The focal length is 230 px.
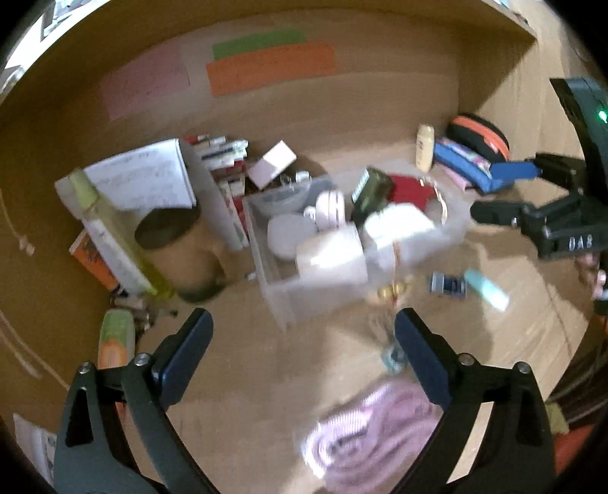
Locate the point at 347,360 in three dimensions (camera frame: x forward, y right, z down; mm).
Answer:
(204, 41, 110)

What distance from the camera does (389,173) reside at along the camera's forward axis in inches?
13.21

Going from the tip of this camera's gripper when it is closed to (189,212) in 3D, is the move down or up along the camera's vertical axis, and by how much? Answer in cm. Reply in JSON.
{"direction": "up", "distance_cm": 7.1}

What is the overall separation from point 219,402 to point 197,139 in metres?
0.350

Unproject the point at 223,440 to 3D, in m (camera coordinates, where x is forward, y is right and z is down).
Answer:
(0.153, -0.077, 0.183)

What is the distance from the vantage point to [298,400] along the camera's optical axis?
18.1 centimetres

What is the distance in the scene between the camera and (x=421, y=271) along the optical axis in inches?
10.36

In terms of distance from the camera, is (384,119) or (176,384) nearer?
(176,384)

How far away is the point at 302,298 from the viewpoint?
20.8 cm

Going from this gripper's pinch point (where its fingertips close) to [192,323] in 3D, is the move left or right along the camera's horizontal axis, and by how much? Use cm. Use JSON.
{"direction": "left", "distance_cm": 4.9}

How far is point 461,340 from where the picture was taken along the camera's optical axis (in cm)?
18.9

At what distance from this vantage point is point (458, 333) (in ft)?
0.642

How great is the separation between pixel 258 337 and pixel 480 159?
0.480 metres

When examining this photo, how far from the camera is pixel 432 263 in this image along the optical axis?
0.863ft

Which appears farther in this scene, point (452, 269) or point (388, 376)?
point (452, 269)

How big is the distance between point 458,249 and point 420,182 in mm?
109

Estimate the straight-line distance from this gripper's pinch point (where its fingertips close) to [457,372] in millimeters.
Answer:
90

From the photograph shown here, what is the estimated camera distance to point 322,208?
0.939ft

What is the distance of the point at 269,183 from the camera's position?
1.099 ft

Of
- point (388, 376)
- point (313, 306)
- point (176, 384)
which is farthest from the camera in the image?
point (313, 306)

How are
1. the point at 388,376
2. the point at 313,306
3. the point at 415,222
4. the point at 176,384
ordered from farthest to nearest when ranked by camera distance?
the point at 415,222 → the point at 313,306 → the point at 388,376 → the point at 176,384

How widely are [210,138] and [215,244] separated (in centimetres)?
19.5

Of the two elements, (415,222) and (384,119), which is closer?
(415,222)

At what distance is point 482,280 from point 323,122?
34.8 cm

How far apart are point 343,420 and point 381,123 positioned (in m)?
0.467

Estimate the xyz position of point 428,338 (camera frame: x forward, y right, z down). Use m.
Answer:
(0.078, 0.049, 0.036)

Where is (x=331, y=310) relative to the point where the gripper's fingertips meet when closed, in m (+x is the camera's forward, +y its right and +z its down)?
(0.117, 0.030, 0.035)
